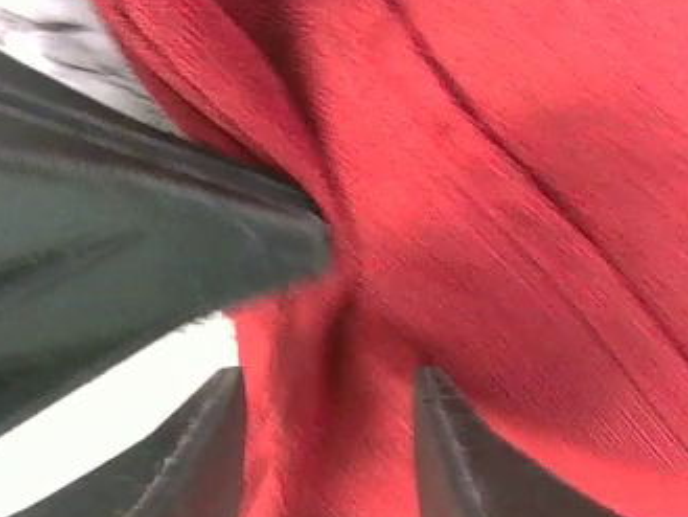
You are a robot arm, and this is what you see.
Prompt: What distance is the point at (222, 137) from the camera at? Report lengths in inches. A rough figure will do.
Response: Approximately 6 in.

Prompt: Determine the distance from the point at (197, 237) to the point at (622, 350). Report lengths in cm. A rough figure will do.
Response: Just about 8 cm.

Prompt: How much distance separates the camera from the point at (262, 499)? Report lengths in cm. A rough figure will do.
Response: Depth: 17 cm.

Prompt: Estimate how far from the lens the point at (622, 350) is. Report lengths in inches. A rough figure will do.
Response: The depth is 6 in.

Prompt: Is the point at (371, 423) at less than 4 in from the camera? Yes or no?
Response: no

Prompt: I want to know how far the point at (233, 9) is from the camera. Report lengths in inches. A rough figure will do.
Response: That's 5 in.

